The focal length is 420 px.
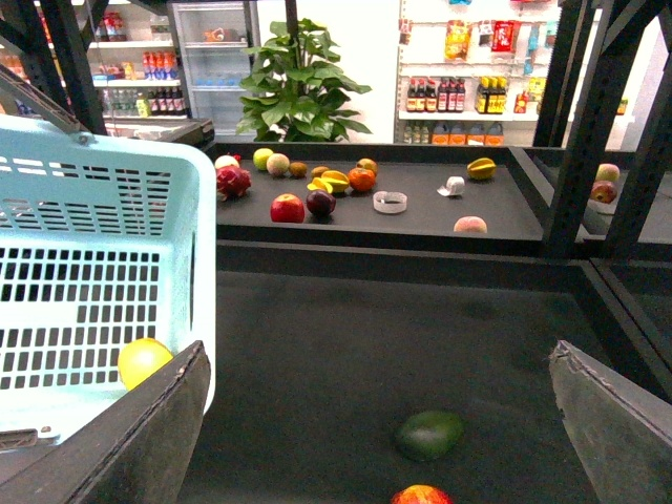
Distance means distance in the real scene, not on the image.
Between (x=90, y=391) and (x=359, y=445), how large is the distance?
0.346m

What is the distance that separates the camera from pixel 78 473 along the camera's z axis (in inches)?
2.37

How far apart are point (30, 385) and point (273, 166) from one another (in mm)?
1092

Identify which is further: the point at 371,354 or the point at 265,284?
the point at 265,284

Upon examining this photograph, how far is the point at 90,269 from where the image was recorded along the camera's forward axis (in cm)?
54.0

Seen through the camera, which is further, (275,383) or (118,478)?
(275,383)

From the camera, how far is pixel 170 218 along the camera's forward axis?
526 millimetres

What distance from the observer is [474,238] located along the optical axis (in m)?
0.924

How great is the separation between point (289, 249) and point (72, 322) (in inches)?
18.08

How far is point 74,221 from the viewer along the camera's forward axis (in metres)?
0.507

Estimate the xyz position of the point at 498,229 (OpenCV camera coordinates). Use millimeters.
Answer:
(422, -72, 1091)

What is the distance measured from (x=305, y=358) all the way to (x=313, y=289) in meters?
0.199

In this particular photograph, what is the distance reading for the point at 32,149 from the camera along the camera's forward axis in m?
0.395

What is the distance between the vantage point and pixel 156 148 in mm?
430

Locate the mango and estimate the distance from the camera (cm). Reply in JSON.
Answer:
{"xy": [144, 361], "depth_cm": 43.8}

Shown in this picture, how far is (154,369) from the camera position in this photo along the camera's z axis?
1.426ft

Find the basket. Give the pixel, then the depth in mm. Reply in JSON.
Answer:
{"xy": [95, 209], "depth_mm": 491}

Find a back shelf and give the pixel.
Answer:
[420,227]

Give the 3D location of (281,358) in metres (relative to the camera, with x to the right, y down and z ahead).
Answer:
(-0.093, 0.173, 0.712)
